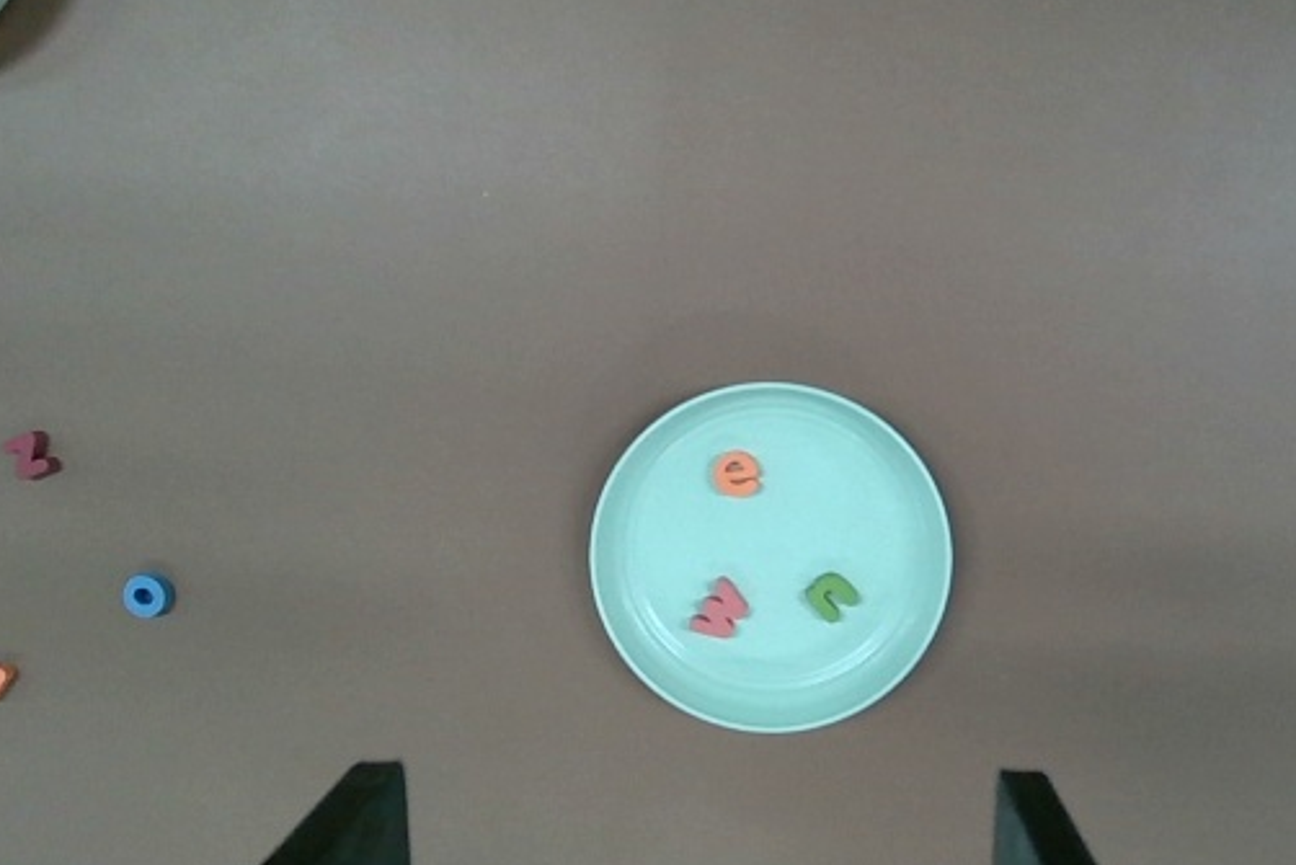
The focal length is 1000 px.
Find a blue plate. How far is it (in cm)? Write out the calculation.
Location: (848, 515)
Opposite edges: (592, 557), (951, 557)
Span in the image = 951 - 592 = 359 px
Physical span ≈ 19.7 cm
Depth = focal length · physical span / span in the image = 1000 · 19.7 / 359 = 54.9 cm
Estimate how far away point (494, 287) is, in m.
0.552
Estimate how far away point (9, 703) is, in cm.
59.8
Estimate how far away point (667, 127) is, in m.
0.537
